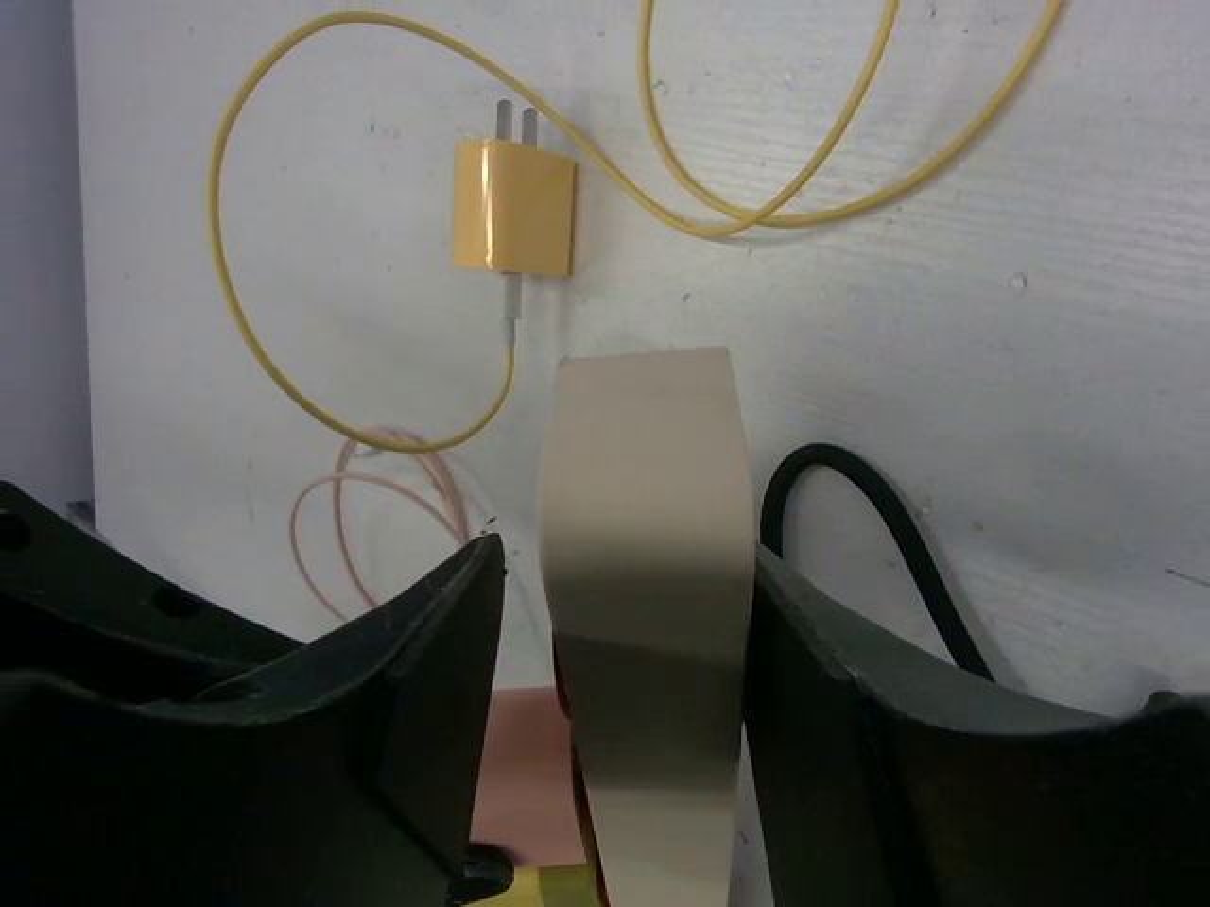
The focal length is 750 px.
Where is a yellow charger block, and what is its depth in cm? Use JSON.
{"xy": [515, 189], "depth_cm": 24.9}
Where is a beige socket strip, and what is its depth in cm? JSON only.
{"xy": [649, 528], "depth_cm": 9.6}
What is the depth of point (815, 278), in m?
0.222
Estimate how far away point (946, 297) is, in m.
0.200
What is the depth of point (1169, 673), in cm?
18.2
